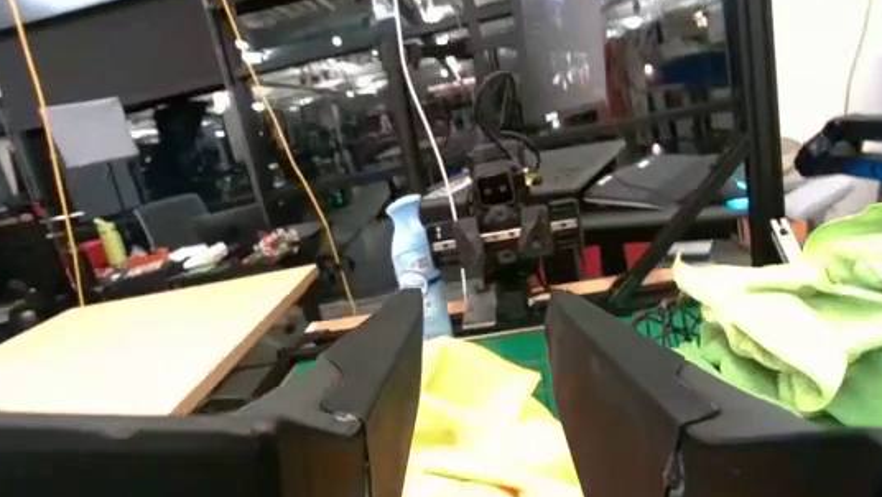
Projected onto the approach axis, the distance from the fingertips to the green towel at <825, 326> comes to 20 cm.
For the arm to point straight at the green towel at <825, 326>, its up/down shift in the gripper's own frame is 12 cm down.
